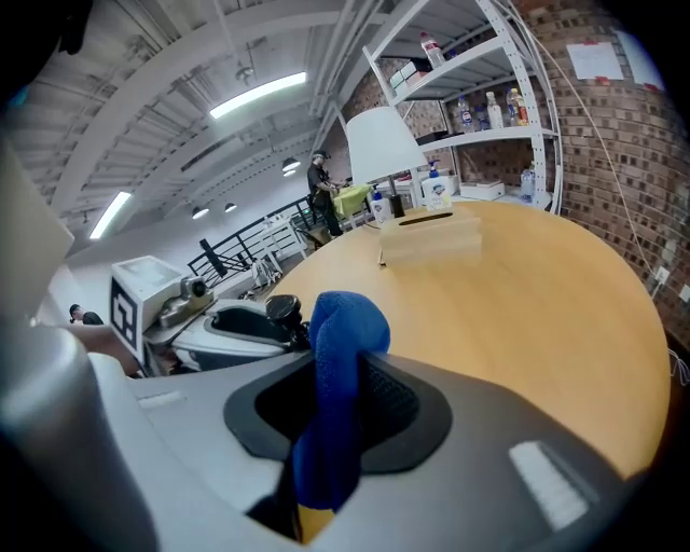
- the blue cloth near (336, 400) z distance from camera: 80 mm.
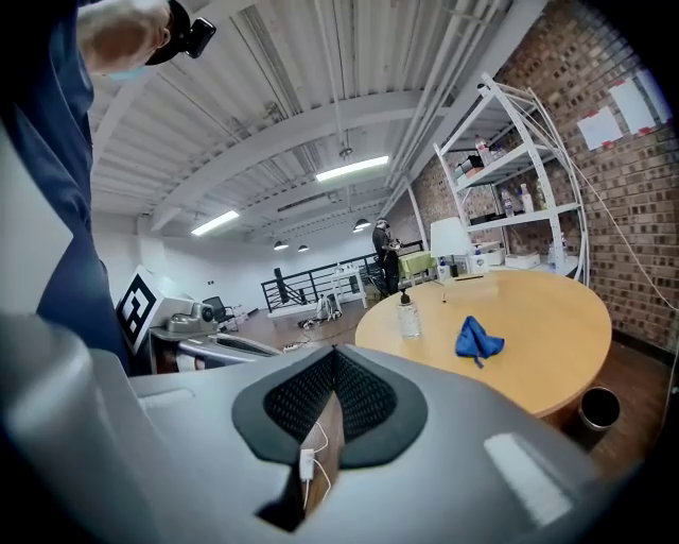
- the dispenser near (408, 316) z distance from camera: 467 mm.
